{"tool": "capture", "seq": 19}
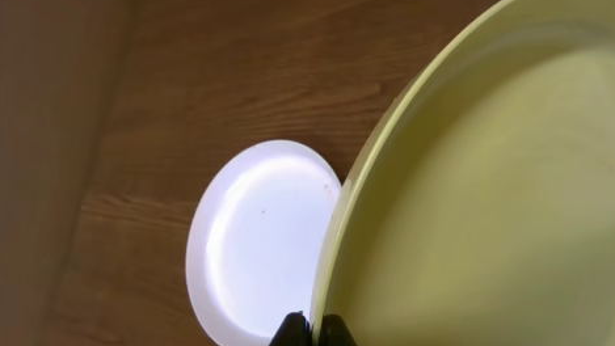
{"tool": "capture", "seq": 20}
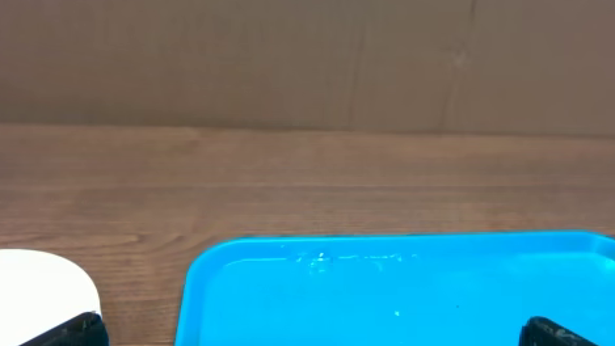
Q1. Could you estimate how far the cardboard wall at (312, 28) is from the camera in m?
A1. 0.556 metres

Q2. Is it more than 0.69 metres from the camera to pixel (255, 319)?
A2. no

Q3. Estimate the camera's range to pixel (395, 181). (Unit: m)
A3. 0.505 metres

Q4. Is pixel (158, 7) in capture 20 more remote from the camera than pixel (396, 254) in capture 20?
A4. yes

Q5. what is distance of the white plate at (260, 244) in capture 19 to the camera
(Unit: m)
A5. 0.387 metres

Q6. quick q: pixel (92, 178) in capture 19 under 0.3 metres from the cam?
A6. no

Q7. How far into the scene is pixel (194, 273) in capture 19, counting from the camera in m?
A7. 0.407 metres

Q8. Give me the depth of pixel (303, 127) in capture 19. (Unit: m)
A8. 0.402 metres

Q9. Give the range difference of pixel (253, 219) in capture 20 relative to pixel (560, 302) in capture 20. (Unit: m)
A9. 0.077 metres

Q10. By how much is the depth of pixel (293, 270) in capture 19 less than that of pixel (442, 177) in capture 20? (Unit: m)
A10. 0.167 metres

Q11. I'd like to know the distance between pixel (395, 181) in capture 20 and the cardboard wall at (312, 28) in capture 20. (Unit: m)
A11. 0.226 metres

